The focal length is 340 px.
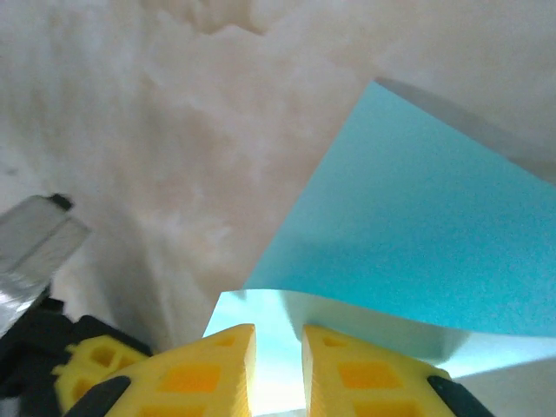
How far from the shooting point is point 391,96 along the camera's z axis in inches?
3.81

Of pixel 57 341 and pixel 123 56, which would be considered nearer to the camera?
pixel 57 341

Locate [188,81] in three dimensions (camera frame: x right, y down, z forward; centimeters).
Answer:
(-3.8, -5.6, 14.4)

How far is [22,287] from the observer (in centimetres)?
9.4

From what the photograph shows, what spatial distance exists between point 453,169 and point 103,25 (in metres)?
0.185

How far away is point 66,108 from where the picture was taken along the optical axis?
0.688ft

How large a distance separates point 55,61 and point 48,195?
8.9cm

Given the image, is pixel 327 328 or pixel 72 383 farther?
pixel 72 383

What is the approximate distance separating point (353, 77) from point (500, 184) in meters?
0.051

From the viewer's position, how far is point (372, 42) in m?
0.099

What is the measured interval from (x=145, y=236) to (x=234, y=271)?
0.200 feet

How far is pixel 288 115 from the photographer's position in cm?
11.8

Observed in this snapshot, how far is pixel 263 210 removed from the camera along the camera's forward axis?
0.128 m

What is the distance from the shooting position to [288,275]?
11.9 cm

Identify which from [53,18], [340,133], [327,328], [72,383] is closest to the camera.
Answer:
[327,328]

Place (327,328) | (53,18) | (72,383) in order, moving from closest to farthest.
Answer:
(327,328), (72,383), (53,18)

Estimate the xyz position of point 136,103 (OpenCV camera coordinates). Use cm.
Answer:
(-6.9, -5.3, 16.7)

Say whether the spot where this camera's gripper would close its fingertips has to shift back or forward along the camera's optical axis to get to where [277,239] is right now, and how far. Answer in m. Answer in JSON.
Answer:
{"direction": "forward", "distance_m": 0.031}

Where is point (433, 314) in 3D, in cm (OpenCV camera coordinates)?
(4.1, 2.7, 8.9)

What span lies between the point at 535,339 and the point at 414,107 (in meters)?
0.065

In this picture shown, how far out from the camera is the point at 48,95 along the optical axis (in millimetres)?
222

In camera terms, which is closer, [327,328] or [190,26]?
[327,328]

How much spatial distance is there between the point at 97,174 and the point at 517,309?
20.2 cm

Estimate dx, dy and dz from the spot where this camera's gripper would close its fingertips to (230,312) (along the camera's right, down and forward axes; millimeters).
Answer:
(-17, -1, 22)

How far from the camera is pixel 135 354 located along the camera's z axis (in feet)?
0.539

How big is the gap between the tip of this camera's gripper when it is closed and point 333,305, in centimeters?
1.8

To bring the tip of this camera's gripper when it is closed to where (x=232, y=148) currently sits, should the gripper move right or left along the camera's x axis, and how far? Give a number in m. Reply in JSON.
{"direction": "left", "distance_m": 0.019}
